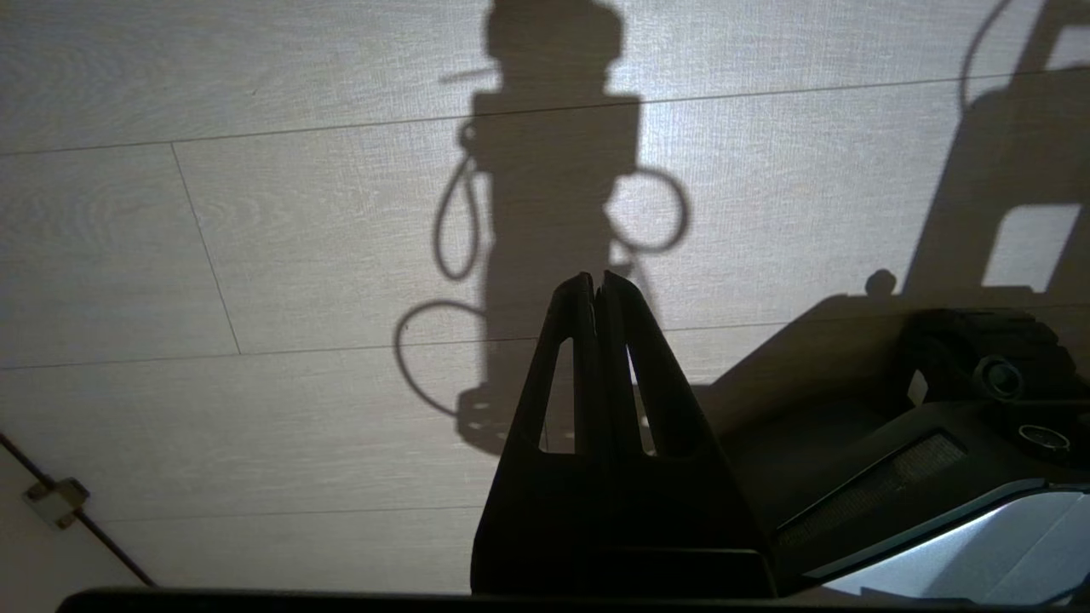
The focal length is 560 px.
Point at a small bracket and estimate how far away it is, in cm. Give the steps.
Pixel: (55, 501)
Endpoints: (40, 480), (78, 518)
Apparent size = √((78 - 40)² + (518 - 480)²) = 54 px
Physical size ≈ 5.6 cm
Distance = focal length × physical size / apparent size = 560 × 5.6 / 54 = 58.1 cm
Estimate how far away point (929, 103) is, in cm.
42.0
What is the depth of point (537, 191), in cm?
45.5
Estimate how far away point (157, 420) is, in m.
0.56
